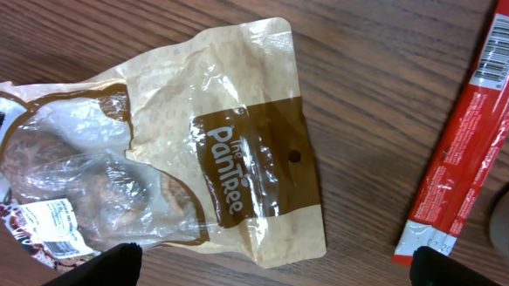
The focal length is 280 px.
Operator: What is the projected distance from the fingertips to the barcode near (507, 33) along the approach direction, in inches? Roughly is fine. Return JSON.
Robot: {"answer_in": 3}
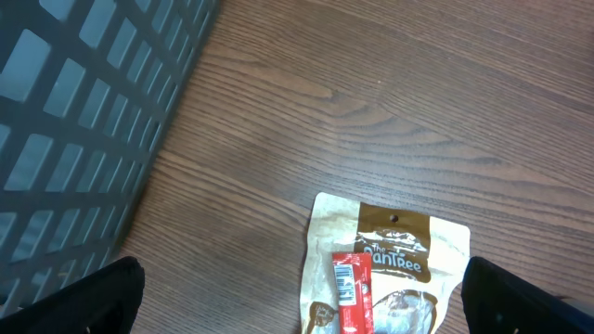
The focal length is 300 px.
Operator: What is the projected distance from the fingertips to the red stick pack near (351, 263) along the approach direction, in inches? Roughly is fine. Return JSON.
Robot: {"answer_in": 5}
